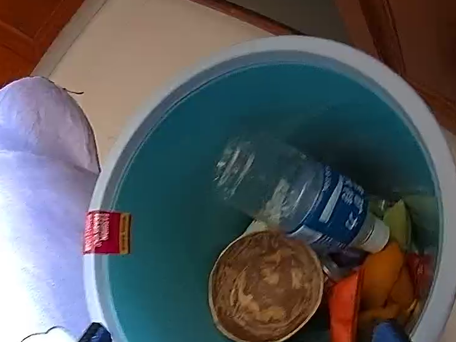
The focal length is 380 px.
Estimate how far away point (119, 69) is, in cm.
99.4
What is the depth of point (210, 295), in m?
0.35
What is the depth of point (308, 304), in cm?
31.5
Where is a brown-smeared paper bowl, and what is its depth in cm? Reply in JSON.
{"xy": [267, 288], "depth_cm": 34.5}
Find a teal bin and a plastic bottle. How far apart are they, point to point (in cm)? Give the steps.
Teal bin: pixel (157, 175), depth ~ 28.3 cm
Plastic bottle: pixel (299, 193), depth ~ 27.3 cm
Offset across the image ~ 10.8 cm
Depth offset = 28.3 - 27.3 = 1.0 cm
Straight-line distance = sqrt(offset across the image**2 + depth offset**2) = sqrt(10.8**2 + 1.0**2) = 10.8 cm
